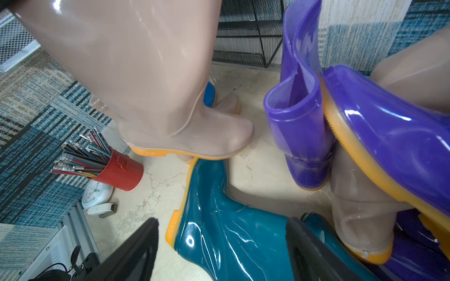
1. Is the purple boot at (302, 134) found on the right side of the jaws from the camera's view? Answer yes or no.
yes
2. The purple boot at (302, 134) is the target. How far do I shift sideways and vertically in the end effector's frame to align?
7.6 centimetres to the right; 2.4 centimetres up
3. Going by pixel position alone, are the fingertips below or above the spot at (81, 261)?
above
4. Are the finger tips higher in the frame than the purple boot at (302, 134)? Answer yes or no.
no
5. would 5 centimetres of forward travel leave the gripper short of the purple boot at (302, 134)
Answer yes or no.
yes
